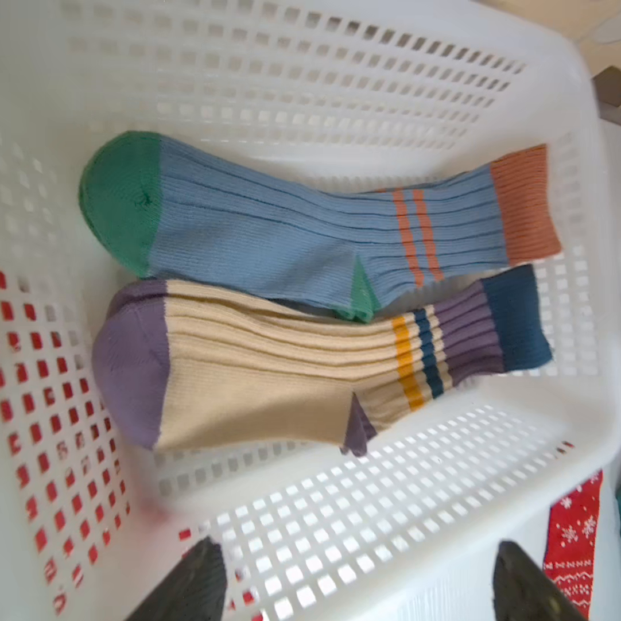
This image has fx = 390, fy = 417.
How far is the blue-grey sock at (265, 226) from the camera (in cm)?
23.5
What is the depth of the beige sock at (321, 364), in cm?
25.1
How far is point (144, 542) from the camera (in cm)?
18.9
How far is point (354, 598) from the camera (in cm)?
16.8
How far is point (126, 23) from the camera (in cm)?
14.7
